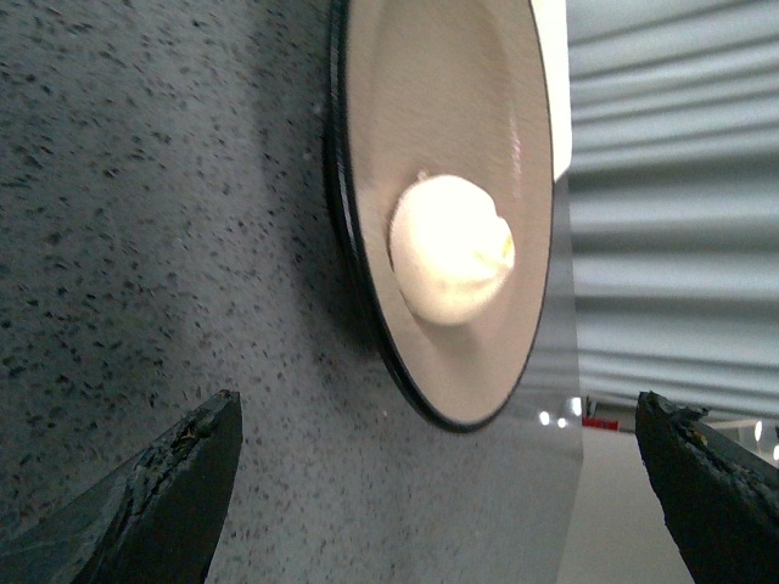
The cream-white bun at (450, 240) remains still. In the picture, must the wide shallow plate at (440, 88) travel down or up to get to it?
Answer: Down
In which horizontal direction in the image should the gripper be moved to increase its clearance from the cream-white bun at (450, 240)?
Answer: Left
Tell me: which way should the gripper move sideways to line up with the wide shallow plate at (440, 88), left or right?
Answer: Right
